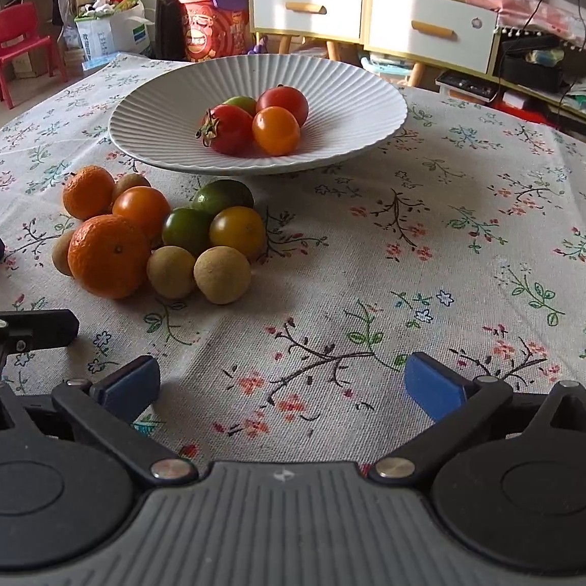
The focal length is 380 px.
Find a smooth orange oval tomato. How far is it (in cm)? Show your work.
Pixel: (275, 128)
Opposite edges: (252, 131), (299, 131)
Span in pixels = 299 - 252 = 47 px
Real span ≈ 3.0 cm
Distance from the camera = focal length × real span / span in pixels = 380 × 3.0 / 47 = 24.3 cm
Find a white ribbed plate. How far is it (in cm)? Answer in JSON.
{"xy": [354, 110], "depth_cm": 26.2}
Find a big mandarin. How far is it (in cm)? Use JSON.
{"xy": [107, 255], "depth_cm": 15.8}
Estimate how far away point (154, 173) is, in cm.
25.6
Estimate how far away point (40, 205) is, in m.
0.236
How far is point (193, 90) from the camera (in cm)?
29.1
